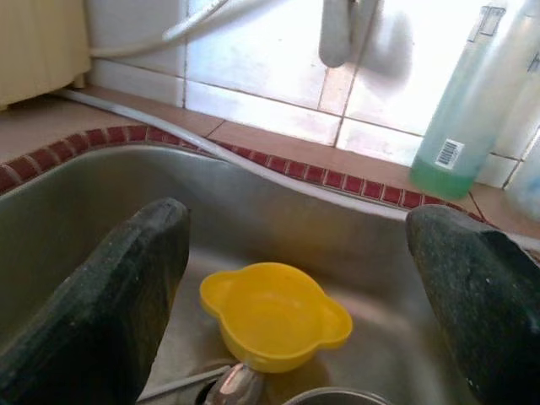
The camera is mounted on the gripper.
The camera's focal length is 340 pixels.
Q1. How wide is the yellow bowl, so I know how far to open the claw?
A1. 0.109 meters

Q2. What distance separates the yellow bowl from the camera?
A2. 0.329 meters

